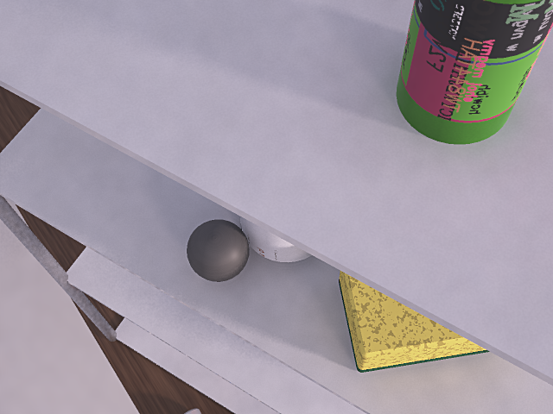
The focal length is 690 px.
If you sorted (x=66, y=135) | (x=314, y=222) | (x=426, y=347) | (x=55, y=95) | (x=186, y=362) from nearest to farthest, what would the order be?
(x=314, y=222), (x=55, y=95), (x=426, y=347), (x=66, y=135), (x=186, y=362)

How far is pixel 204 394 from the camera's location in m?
0.815

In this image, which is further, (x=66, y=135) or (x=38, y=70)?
(x=66, y=135)

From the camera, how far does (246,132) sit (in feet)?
0.882

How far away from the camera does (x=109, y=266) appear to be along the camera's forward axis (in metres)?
0.672

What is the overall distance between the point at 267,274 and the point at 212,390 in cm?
40.3

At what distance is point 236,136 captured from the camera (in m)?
0.268

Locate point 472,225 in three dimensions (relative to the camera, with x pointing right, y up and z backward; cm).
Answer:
(7.0, -0.7, -24.8)

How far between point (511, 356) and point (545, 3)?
0.366 ft

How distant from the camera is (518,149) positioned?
26.2 centimetres

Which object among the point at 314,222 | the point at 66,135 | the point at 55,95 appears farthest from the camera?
the point at 66,135

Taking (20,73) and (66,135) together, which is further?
(66,135)

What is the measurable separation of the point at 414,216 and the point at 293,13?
0.107 m

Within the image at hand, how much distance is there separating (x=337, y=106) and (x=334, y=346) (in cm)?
20.2

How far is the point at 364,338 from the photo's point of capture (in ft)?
1.283

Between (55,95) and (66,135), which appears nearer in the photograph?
(55,95)

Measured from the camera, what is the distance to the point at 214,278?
16.88 inches

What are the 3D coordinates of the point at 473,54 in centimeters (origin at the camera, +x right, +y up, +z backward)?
(6.2, 4.8, -21.7)

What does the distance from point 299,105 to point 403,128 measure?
0.137ft

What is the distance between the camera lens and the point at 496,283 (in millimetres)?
238

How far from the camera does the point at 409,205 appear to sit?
25.2 centimetres

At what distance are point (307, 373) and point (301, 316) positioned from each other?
0.119ft

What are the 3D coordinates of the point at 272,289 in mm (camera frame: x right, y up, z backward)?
(-3, -54, -448)
